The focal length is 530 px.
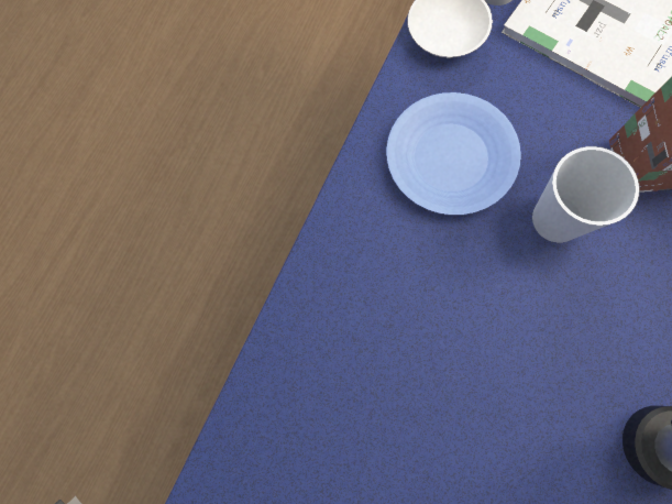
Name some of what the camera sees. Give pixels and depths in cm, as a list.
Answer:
- cup (585, 194): 58.3 cm
- plate (453, 153): 63.3 cm
- bowl (450, 21): 67.9 cm

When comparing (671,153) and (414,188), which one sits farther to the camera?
(414,188)

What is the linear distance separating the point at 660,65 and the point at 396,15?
3.813 ft

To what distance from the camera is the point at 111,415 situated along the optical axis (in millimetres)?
1400

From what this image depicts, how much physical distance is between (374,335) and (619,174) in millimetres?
299

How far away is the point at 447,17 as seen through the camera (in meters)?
0.681

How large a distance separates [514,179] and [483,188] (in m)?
0.035

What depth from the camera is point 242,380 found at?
585 mm

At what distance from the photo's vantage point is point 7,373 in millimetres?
1443

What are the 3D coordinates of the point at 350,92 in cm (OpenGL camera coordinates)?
(4.3, 48.0, -159.9)

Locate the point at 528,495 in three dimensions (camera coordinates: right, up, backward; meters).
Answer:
(0.196, -0.248, -0.540)

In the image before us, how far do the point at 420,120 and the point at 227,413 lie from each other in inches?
15.96

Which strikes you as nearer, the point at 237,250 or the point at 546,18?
the point at 546,18

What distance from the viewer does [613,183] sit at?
0.538m

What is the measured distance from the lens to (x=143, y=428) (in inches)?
54.60

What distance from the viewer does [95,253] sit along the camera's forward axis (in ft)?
4.974

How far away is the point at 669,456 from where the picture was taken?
48.9 centimetres

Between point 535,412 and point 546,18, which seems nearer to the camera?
point 535,412
